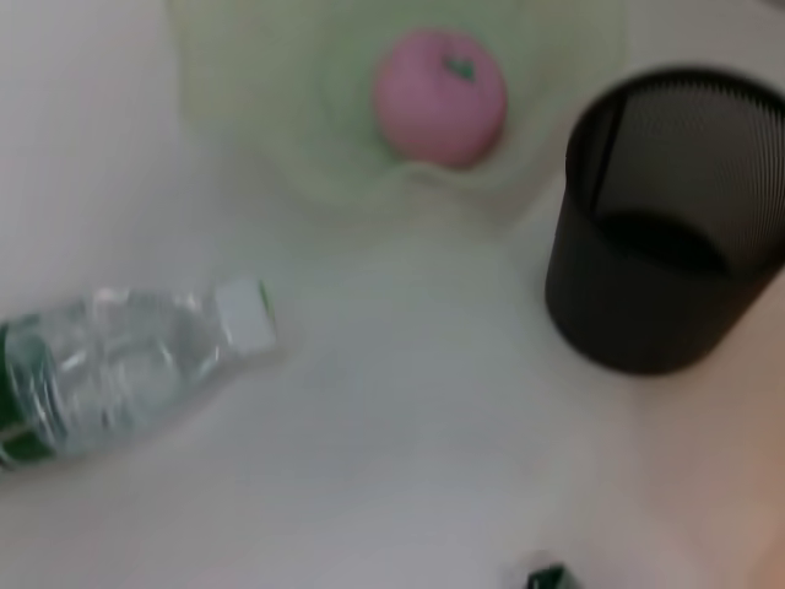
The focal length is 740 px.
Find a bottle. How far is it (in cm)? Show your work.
Location: (93, 368)
Edge pixels: (102, 289), (148, 425)
Apparent size = √((148 - 102)² + (425 - 289)²) = 144 px
Actual size ≈ 6.0 cm
Depth = focal length · actual size / apparent size = 740 · 6.0 / 144 = 30.8 cm
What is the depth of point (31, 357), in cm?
28.6
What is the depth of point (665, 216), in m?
0.327
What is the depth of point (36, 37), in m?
0.430
